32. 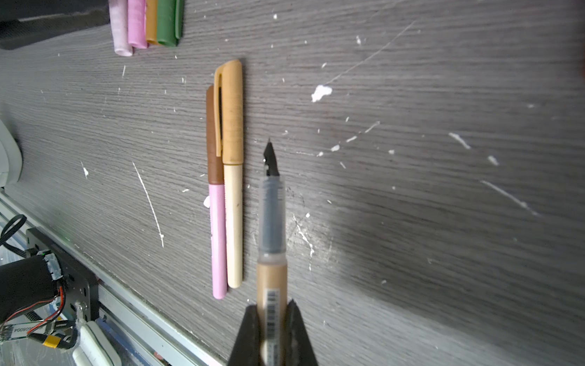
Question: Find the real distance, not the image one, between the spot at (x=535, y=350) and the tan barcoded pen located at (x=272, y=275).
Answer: 11.0 cm

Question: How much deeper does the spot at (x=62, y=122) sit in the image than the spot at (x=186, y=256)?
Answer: 6.9 cm

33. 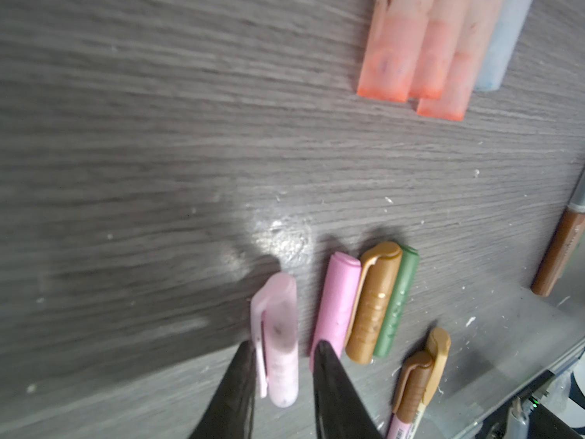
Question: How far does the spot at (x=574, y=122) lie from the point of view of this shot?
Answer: 17.0 cm

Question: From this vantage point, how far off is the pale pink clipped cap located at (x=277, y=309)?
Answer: 9.3 cm

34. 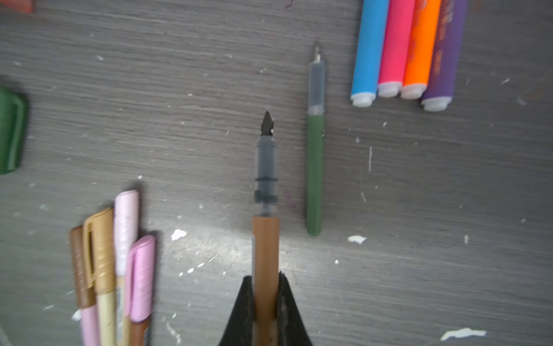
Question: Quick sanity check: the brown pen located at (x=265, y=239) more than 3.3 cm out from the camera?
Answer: yes

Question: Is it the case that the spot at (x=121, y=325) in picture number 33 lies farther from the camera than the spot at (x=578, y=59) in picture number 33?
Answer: no

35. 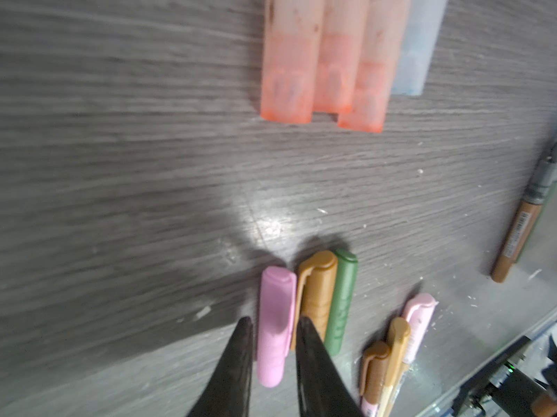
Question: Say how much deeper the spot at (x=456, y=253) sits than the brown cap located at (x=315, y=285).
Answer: 7.7 cm

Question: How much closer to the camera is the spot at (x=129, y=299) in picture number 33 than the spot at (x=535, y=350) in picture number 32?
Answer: 2.8 cm

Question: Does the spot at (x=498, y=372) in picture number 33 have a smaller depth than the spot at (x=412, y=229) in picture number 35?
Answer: no

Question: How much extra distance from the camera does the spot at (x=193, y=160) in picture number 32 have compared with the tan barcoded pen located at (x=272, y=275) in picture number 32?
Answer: 8.8 cm

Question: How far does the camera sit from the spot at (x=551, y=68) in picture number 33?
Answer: 13.4 cm

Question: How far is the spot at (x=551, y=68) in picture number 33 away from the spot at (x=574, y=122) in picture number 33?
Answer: 6.2 cm

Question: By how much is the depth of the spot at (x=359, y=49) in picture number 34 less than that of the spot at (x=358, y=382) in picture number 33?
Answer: 3.6 cm

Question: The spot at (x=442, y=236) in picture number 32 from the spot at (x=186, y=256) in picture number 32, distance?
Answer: 17.6 cm

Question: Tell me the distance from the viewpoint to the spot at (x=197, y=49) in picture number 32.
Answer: 15.7 cm

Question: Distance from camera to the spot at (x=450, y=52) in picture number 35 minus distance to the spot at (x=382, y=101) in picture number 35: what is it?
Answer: 2.4 cm

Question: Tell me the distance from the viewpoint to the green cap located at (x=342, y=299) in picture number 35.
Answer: 11.1 cm

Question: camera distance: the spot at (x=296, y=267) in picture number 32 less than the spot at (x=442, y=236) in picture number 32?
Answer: no

